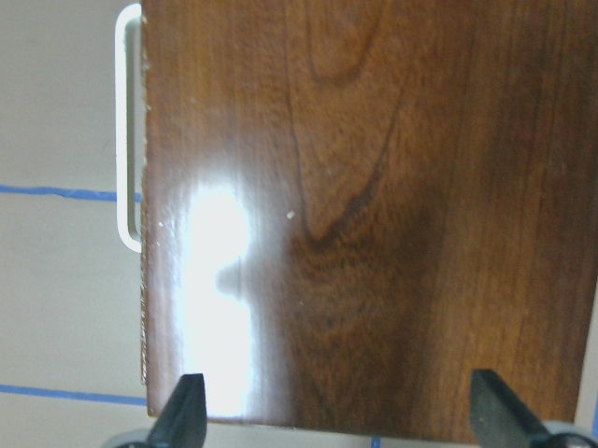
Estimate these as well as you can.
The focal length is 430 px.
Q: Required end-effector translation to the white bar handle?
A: Left 12.8 centimetres, up 17.9 centimetres, forward 14.6 centimetres
